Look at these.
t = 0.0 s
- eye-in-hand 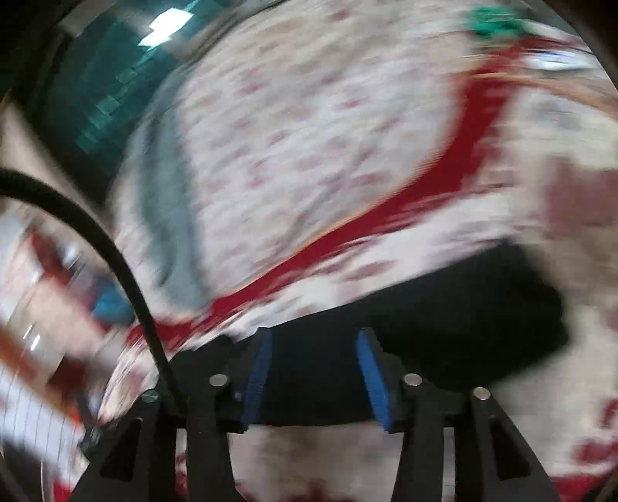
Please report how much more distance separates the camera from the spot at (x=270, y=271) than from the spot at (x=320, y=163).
About 0.104 m.
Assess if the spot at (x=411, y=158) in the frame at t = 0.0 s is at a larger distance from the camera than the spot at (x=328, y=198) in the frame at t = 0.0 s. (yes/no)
No.
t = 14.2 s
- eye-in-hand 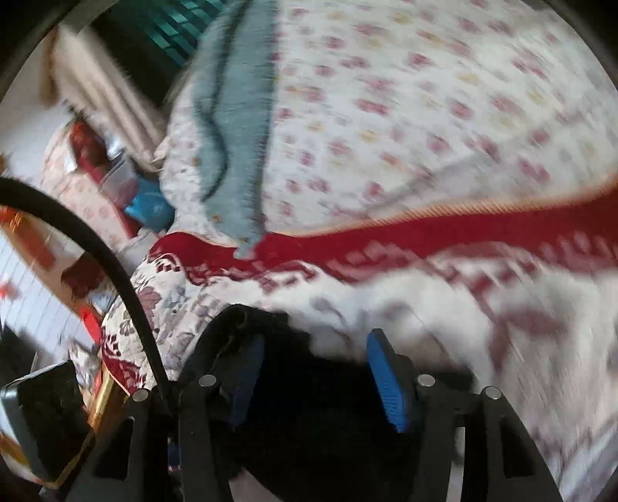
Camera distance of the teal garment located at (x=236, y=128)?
About 0.433 m.
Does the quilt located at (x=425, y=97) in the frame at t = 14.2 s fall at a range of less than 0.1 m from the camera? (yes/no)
No.
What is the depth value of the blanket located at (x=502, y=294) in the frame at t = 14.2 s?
About 0.152 m.
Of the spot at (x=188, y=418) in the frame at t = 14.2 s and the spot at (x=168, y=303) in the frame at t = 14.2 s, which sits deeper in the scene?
The spot at (x=168, y=303) in the frame at t = 14.2 s.
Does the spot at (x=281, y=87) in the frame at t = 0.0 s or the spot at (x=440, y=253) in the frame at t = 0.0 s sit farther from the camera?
The spot at (x=281, y=87) in the frame at t = 0.0 s.
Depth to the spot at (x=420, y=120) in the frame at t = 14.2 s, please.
About 0.244 m.
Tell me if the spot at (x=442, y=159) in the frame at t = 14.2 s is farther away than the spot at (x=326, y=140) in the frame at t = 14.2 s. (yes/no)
No.
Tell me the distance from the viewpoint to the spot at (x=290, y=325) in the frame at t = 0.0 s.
About 0.256 m.
